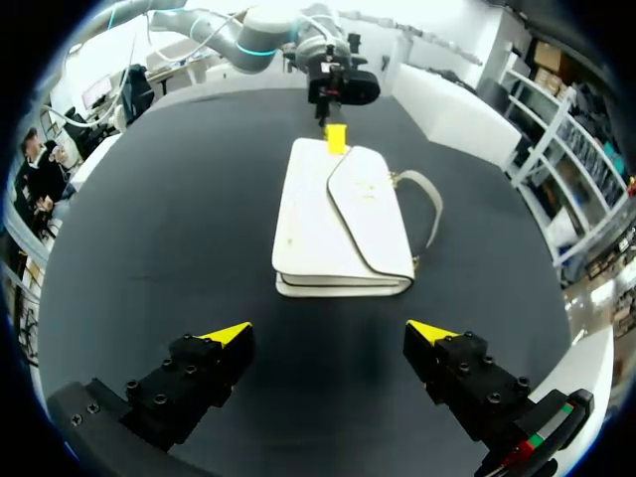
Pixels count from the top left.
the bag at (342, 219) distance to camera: 7.9 inches
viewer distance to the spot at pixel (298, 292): 8.4 inches
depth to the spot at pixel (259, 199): 10.7 inches
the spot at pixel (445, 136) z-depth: 16.8 inches
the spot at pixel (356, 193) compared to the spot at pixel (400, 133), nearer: the spot at pixel (356, 193)
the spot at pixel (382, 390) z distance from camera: 6.7 inches
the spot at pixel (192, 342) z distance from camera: 2.8 inches
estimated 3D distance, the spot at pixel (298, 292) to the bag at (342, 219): 3.4 inches
